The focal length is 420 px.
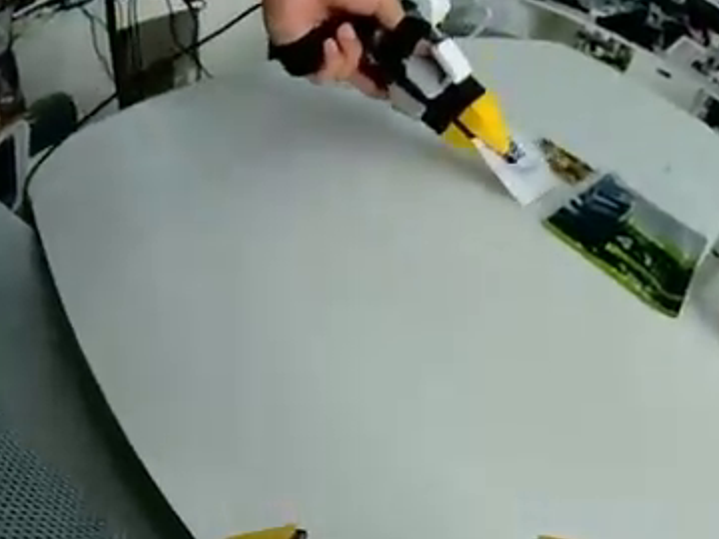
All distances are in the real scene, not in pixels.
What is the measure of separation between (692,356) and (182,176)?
0.37m

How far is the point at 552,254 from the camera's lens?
253mm

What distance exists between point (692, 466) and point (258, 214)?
0.29m

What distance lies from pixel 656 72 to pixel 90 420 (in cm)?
246.6

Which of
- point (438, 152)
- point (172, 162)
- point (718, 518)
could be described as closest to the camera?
point (718, 518)

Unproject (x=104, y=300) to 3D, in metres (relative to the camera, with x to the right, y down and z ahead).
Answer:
(-0.140, 0.011, 0.201)

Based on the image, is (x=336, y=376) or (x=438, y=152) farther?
(x=438, y=152)

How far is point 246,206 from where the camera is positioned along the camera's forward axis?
26.0cm

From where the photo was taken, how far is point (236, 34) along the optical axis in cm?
162.7

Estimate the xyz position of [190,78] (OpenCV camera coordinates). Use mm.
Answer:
(-832, -950, 1795)

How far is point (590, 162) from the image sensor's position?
36.7 centimetres

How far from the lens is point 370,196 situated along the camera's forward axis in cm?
27.5

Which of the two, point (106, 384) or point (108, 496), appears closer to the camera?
point (108, 496)

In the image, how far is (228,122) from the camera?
0.35 m

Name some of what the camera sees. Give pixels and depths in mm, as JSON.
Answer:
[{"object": "round table", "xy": [348, 366], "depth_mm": 183}, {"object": "flat printed card", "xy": [624, 238], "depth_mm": 272}]

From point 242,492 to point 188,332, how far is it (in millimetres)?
83

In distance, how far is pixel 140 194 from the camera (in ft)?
0.88

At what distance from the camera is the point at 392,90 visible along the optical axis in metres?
0.30
